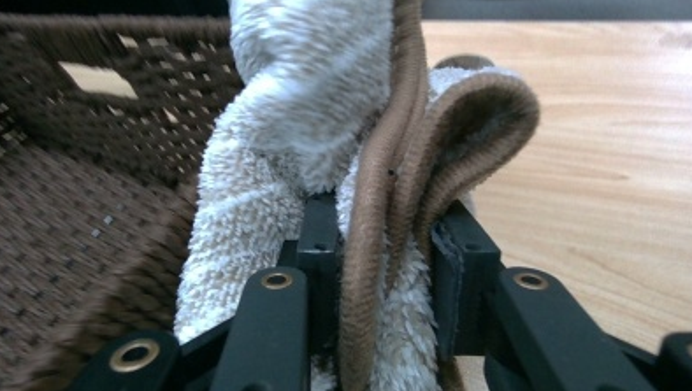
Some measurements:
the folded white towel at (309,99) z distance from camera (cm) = 9.1
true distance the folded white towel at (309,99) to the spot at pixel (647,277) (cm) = 18.5
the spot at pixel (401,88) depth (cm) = 9.1
